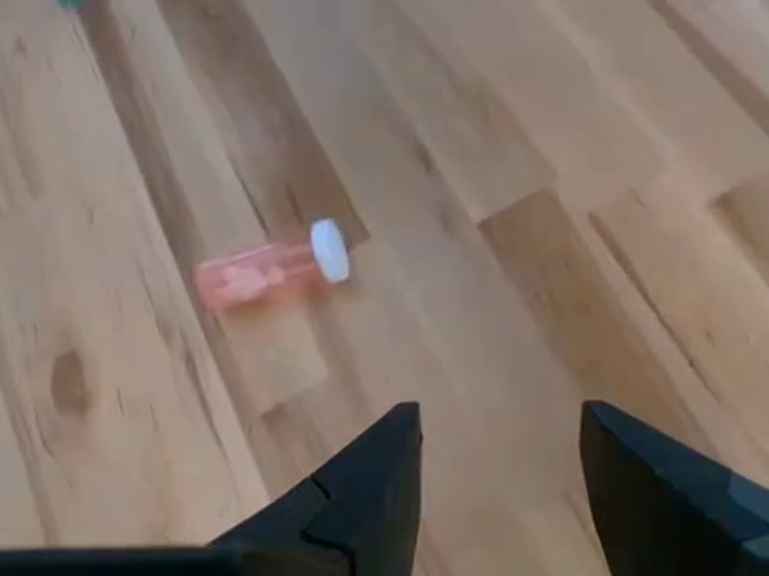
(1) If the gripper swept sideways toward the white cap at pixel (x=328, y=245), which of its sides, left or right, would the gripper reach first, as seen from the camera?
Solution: Right.
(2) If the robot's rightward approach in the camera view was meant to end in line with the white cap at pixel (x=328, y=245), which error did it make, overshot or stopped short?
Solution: Overshot.
